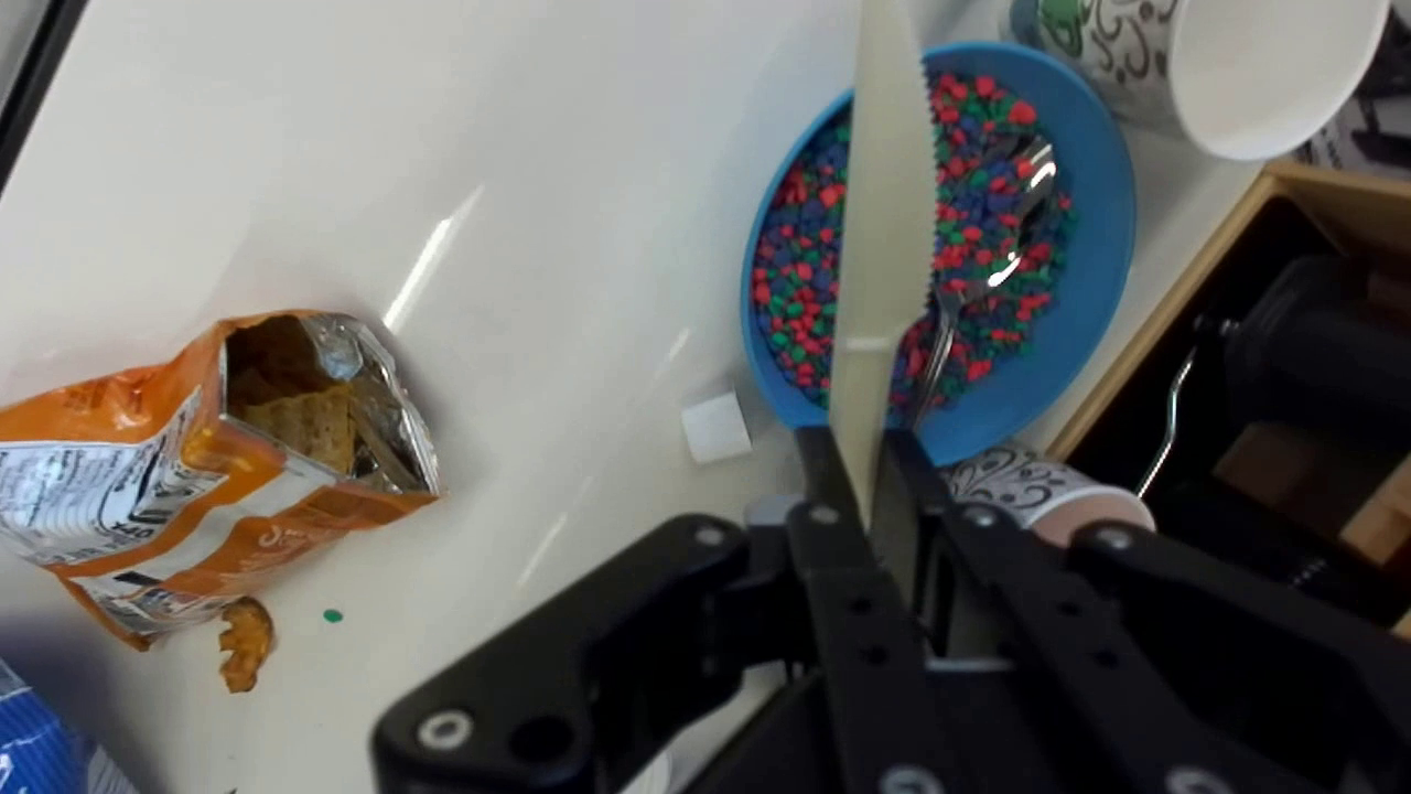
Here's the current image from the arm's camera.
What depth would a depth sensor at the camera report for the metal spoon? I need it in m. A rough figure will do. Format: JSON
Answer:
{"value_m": 0.33}
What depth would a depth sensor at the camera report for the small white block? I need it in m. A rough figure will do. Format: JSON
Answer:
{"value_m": 0.38}
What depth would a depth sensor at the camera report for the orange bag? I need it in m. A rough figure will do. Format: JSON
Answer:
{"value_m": 0.25}
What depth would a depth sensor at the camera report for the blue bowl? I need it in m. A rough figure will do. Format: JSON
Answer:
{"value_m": 0.32}
